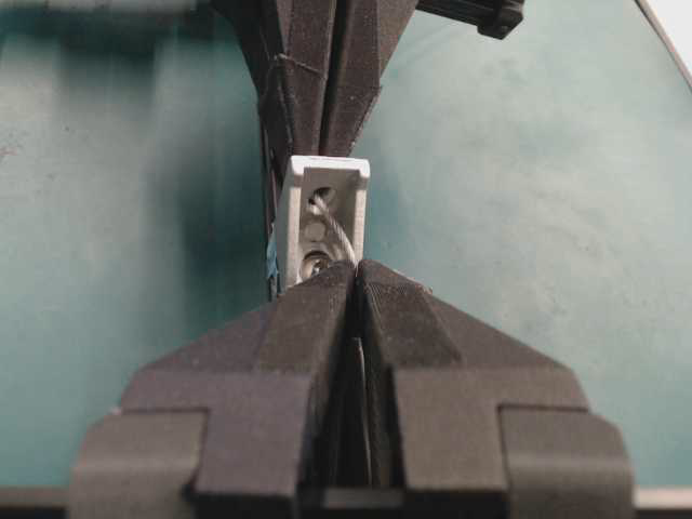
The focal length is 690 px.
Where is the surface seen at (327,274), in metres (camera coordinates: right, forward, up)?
(-0.002, 0.155, -0.004)

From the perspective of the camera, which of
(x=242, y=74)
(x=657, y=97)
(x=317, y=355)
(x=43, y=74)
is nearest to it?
(x=317, y=355)

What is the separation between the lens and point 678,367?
22.8 centimetres

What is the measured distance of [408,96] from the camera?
11.03 inches

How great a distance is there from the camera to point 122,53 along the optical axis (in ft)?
0.854

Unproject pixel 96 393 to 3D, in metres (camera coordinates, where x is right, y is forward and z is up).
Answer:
(-0.063, 0.183, -0.037)

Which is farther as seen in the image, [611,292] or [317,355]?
[611,292]

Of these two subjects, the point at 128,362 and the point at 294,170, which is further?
the point at 128,362

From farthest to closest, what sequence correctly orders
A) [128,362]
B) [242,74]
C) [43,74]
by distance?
[242,74] > [43,74] > [128,362]

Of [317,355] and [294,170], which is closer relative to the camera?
[317,355]

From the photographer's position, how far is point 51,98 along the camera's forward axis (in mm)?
240

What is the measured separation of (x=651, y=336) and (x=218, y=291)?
14.6 centimetres

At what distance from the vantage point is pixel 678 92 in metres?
0.322

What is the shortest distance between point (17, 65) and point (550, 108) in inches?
8.36

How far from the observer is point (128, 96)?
248 millimetres

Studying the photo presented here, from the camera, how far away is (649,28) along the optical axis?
35.1 cm

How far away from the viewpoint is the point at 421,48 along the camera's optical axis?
30.1cm

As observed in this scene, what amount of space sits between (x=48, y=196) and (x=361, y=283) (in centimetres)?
11.7

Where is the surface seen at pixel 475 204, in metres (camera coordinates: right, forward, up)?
(0.052, 0.253, 0.018)

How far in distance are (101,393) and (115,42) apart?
14.4cm

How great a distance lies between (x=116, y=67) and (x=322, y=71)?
123 mm

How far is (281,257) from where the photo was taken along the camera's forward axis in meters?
0.166

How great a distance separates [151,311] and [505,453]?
14.2 cm
